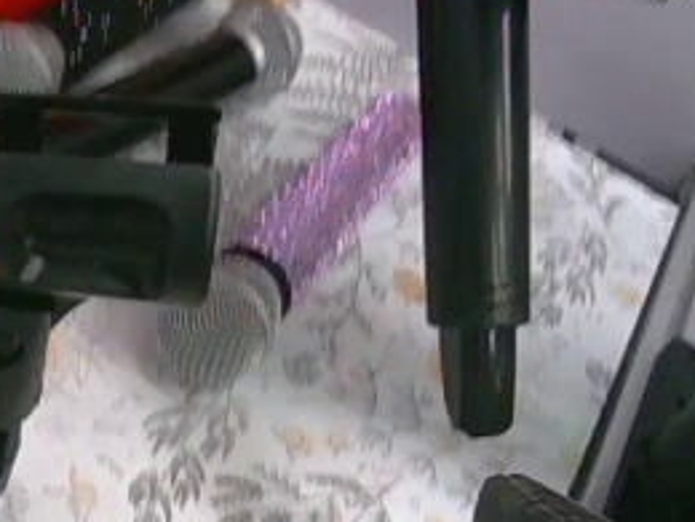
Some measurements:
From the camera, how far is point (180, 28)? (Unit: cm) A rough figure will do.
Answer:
Around 67 centimeters.
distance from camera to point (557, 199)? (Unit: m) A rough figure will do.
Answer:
0.69 meters, roughly.
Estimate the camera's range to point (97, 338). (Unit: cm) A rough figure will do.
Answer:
Maybe 48 centimeters.
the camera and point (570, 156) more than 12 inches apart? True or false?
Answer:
True
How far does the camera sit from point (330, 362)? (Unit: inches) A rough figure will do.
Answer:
That's 21 inches.
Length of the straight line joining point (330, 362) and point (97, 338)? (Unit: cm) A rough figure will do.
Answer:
~11 centimeters
